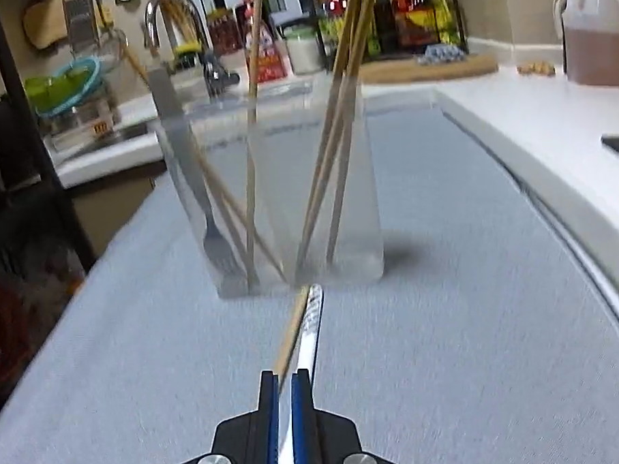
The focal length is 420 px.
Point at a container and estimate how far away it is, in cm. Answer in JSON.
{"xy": [206, 145], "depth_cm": 26.8}
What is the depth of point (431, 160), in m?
0.478
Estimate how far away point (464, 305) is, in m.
0.268
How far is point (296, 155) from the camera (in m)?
0.270
